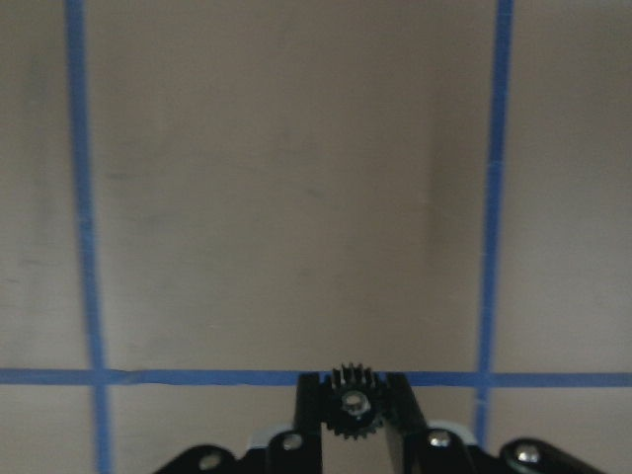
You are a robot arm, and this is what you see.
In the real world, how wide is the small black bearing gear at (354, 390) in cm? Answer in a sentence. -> The width across the small black bearing gear at (354, 390) works out to 1.8 cm.
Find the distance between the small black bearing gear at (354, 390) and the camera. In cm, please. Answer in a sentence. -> The camera sees the small black bearing gear at (354, 390) at a depth of 14.1 cm.
